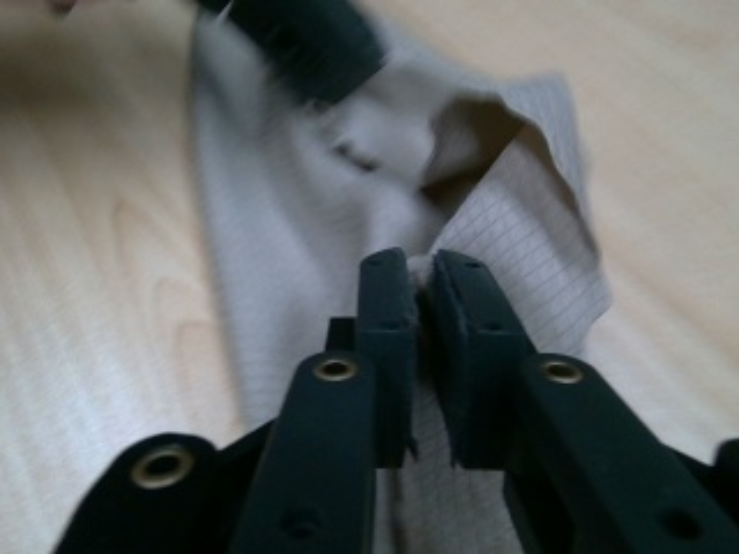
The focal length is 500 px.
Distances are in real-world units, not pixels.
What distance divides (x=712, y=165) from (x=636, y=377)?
0.086 metres

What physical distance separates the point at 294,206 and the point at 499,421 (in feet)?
0.299

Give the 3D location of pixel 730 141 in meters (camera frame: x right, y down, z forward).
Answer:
(0.126, -0.047, 0.172)

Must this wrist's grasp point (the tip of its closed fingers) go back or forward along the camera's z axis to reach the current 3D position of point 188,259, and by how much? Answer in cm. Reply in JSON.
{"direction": "forward", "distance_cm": 3.2}

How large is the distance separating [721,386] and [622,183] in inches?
2.68

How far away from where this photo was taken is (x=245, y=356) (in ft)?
0.407

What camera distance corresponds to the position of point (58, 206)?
15.1cm

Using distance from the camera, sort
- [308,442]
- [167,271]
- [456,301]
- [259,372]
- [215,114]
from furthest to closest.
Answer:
[215,114] → [167,271] → [259,372] → [456,301] → [308,442]

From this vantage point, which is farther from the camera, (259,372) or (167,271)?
(167,271)

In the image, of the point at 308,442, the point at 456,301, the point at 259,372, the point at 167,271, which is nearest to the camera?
the point at 308,442

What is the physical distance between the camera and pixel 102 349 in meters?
0.131

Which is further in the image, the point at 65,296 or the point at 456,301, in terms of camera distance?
the point at 65,296

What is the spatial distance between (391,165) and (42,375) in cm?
10.9

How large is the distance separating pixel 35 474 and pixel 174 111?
0.115 metres

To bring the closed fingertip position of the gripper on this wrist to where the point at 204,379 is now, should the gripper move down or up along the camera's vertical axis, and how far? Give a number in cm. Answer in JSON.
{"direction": "down", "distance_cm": 2.0}

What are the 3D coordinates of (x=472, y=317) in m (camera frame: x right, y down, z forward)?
(0.016, 0.006, 0.077)

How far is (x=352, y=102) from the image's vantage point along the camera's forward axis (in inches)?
5.96

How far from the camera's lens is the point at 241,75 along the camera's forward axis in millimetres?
174

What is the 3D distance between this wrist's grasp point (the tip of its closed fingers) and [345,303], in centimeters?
2.0

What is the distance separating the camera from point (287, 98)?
166 mm

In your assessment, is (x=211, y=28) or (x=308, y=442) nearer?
(x=308, y=442)

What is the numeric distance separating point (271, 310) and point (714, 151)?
159mm

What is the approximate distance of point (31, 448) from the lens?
120 mm

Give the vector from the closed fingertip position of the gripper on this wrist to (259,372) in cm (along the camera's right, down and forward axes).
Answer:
(-3.7, 1.6, 0.8)

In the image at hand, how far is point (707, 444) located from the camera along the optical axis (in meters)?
0.125

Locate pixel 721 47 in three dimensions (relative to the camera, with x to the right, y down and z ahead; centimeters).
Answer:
(13.9, -9.1, 19.5)

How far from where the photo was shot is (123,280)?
0.140 metres
